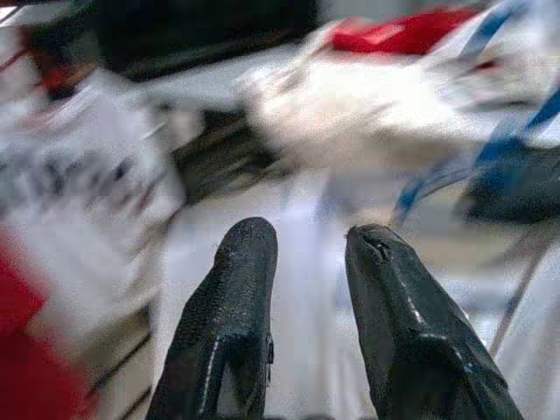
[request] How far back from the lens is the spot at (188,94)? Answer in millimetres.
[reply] 834
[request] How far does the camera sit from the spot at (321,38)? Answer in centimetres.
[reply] 76.2
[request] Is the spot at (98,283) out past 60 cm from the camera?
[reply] yes
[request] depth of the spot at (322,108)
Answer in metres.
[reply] 0.610
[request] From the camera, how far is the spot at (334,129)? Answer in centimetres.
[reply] 58.0
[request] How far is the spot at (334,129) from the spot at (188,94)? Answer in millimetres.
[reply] 423
